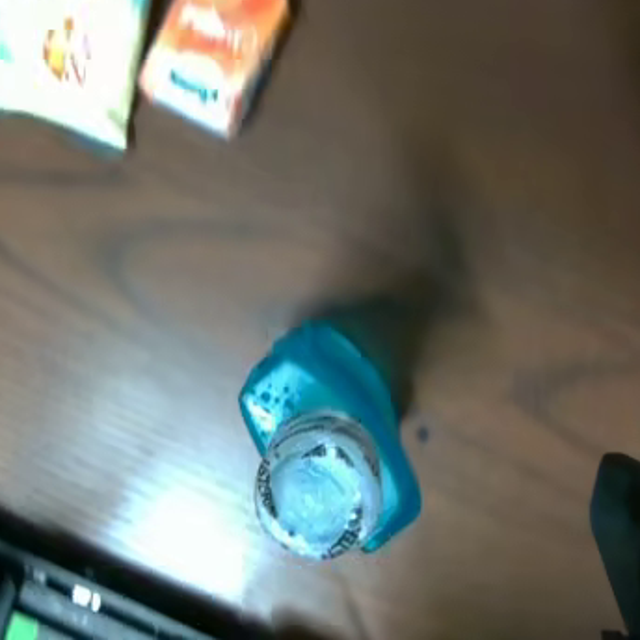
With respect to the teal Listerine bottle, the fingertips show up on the left side of the frame.
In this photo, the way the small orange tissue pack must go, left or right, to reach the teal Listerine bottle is right.
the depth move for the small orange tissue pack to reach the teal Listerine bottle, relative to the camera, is closer
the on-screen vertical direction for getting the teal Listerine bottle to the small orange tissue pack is up
